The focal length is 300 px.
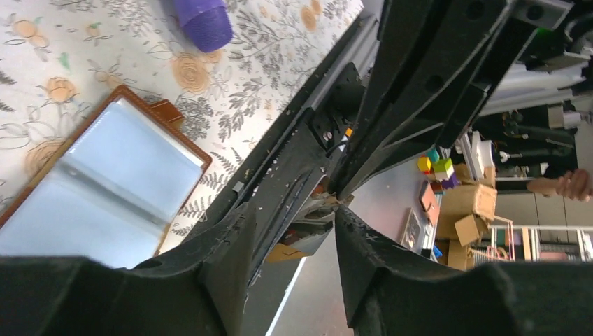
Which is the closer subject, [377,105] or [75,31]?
[377,105]

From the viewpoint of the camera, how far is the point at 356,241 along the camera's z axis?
9.6 centimetres

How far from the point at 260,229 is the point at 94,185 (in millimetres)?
184

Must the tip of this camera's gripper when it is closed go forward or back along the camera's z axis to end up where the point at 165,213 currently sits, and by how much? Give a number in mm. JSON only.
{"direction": "forward", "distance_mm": 113}

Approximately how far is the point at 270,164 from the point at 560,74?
39.1 cm

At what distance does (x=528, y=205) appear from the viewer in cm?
445.4

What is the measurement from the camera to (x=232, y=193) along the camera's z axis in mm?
338

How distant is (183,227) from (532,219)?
16.712 feet

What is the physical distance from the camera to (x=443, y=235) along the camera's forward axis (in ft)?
9.985

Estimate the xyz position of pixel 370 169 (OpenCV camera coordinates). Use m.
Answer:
(0.043, -0.001, 0.177)

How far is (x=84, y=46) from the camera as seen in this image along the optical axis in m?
0.237

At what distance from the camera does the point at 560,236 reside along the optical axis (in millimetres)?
3650

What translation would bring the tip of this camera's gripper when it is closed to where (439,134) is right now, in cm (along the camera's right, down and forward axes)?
(9.1, -4.2, 3.8)

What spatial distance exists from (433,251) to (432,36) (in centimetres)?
74.1

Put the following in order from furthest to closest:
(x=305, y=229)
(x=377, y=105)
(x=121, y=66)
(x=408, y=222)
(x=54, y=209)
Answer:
(x=408, y=222), (x=121, y=66), (x=54, y=209), (x=305, y=229), (x=377, y=105)

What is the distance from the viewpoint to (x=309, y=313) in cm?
40.7

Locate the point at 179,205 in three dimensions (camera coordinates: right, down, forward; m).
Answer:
(-0.108, 0.031, 0.272)

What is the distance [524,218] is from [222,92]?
513.0cm

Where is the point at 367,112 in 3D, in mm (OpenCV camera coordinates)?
(37, -32, 162)

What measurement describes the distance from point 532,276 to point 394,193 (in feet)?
2.197

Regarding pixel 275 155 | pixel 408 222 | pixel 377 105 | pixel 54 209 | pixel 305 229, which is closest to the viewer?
pixel 377 105

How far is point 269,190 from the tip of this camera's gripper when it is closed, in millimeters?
230

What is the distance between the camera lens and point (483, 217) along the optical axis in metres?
2.858

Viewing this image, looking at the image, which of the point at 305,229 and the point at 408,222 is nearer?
the point at 305,229

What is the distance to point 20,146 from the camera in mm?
201

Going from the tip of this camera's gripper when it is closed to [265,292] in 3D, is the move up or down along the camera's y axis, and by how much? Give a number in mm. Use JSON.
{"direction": "down", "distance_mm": 122}

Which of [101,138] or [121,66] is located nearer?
[101,138]
